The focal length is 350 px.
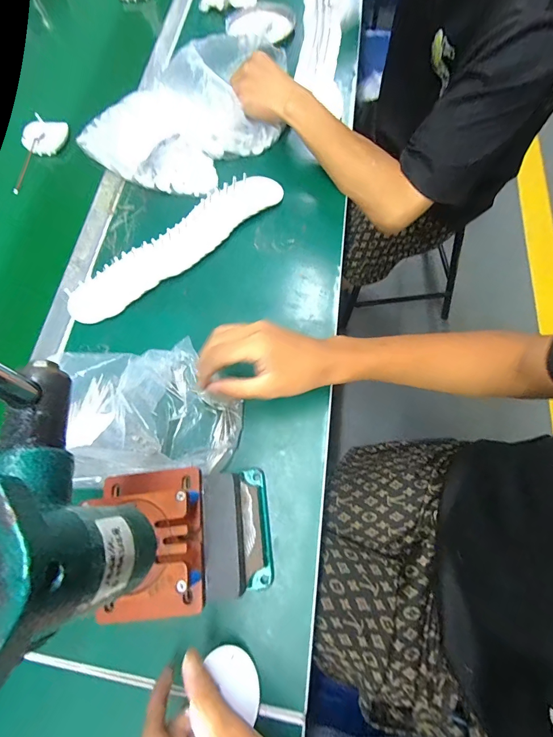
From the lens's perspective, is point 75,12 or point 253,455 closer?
point 253,455

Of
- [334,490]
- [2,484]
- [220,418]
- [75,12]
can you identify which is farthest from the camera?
[75,12]

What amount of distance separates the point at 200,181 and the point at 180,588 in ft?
1.68

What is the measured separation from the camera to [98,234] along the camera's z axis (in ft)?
1.65

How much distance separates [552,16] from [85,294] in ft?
1.90

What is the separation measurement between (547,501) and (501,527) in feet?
0.18

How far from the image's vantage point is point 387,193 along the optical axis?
1.496ft

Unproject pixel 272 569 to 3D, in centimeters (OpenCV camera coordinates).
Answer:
(-0.4, 19.4, 33.4)

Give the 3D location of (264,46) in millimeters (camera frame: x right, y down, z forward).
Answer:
(-21, -549, 591)

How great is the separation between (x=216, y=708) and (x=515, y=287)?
4.913ft

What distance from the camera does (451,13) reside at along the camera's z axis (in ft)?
1.47

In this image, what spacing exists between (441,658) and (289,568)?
220mm

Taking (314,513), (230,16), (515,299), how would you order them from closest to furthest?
(314,513), (230,16), (515,299)

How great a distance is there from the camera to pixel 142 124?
0.53 m

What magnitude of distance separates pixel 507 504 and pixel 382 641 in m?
0.23

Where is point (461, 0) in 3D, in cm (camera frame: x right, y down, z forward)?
(22.9, -45.5, 42.9)

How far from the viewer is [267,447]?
379 millimetres

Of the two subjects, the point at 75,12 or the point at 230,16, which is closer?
the point at 230,16

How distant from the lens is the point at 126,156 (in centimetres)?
52.5

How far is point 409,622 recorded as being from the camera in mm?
402

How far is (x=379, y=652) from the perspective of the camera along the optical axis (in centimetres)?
40.4

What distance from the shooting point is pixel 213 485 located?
1.024 ft
